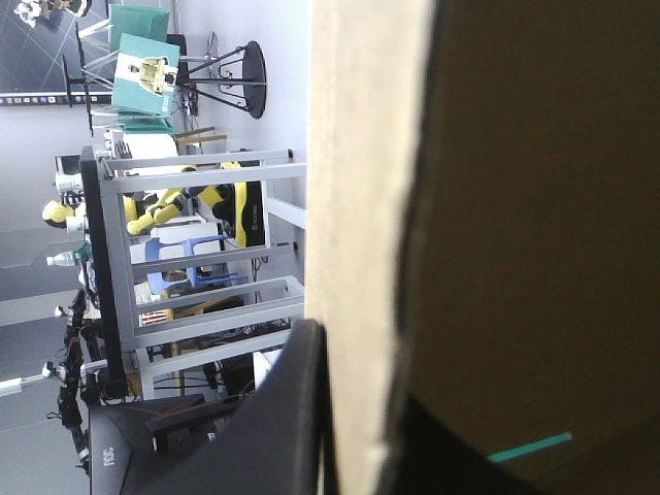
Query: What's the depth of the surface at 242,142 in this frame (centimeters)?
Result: 430.4 centimeters.
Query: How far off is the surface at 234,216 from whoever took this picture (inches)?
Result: 156.6 inches.
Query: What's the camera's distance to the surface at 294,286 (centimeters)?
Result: 291.3 centimeters.
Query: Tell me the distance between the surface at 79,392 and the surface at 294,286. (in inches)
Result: 47.3 inches.
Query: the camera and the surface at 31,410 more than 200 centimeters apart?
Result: Yep.
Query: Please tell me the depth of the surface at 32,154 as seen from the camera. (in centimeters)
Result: 521.0 centimeters.
